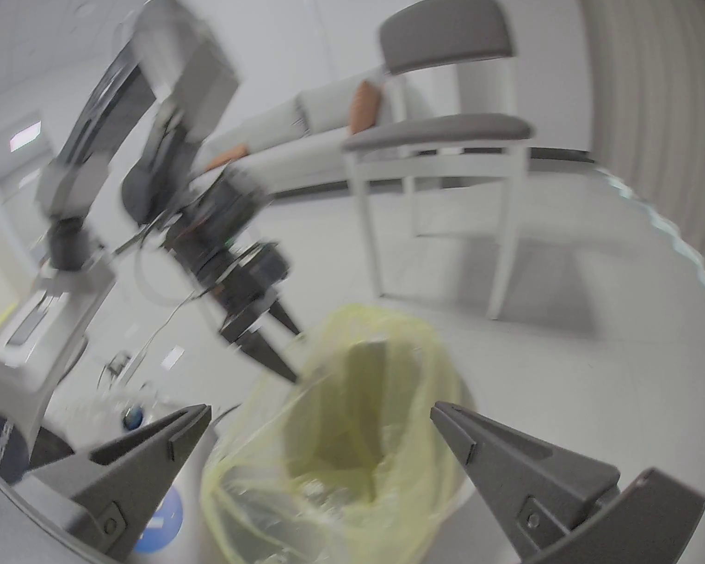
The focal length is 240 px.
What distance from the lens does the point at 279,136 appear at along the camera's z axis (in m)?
1.824

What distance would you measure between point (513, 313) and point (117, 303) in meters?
2.070

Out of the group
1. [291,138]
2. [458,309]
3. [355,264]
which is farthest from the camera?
[291,138]

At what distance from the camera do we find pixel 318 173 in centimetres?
147.9

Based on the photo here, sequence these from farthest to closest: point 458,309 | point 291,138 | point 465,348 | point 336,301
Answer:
point 291,138 > point 336,301 > point 458,309 > point 465,348

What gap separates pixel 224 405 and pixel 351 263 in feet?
2.096

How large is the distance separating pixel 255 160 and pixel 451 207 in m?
1.417

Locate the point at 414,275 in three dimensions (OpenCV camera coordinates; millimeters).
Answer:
(204, -22, 781)

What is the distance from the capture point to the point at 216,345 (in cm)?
69.7

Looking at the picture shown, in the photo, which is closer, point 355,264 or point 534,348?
point 534,348

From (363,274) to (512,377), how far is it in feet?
1.803

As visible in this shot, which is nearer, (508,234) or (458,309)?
(508,234)

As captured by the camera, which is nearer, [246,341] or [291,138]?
[246,341]

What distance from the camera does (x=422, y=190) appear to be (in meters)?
1.369

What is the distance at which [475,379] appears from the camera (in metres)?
0.465

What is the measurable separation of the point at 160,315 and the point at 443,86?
1.838 meters

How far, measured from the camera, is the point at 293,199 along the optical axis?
6.043ft

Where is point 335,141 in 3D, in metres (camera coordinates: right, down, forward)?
(-0.085, -0.840, 1.309)

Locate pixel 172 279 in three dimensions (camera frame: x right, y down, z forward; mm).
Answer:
(-1068, -18, 1181)

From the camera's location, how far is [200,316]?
837 mm

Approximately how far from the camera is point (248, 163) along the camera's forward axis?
1.645m

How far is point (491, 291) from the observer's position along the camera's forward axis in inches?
25.61

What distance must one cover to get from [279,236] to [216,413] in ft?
3.254
